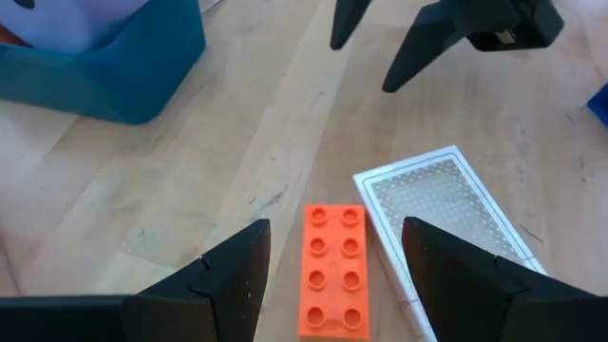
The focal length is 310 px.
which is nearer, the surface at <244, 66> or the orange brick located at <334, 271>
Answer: the orange brick located at <334, 271>
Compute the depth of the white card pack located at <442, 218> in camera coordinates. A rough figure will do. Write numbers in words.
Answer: sixteen centimetres
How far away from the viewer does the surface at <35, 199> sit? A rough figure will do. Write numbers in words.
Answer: nineteen centimetres
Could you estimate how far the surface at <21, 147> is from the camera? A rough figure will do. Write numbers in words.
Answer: twenty-two centimetres
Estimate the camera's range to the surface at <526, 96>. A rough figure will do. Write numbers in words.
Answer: twenty-two centimetres
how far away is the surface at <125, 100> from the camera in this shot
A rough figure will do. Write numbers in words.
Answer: twenty centimetres
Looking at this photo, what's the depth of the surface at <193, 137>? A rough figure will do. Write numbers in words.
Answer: twenty-two centimetres
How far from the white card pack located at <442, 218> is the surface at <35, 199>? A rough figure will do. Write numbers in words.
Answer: twenty-four centimetres
